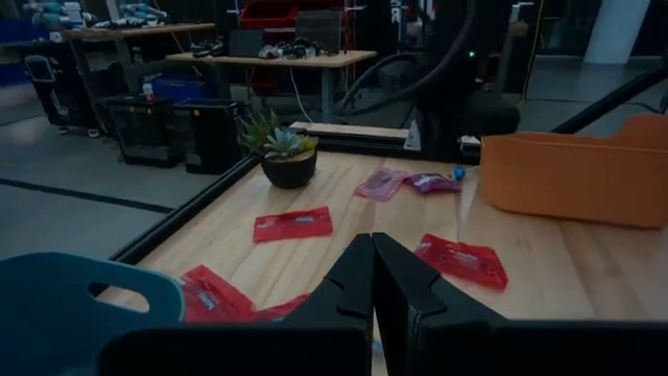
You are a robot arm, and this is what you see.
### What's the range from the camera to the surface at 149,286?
In camera coordinates, the surface at 149,286 has a depth of 0.24 m.

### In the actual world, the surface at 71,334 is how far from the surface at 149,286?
The 3D distance between the surface at 71,334 and the surface at 149,286 comes to 0.11 m.

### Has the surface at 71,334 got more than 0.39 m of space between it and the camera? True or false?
false

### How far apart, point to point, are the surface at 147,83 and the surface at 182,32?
The direct distance between the surface at 147,83 and the surface at 182,32 works out to 0.87 m.

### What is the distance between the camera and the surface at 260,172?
Looking through the camera, the surface at 260,172 is about 0.65 m away.

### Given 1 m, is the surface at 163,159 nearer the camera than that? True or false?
false

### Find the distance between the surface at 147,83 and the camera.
The camera sees the surface at 147,83 at a depth of 2.81 m.

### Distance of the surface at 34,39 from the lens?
From the lens, the surface at 34,39 is about 3.34 m away.

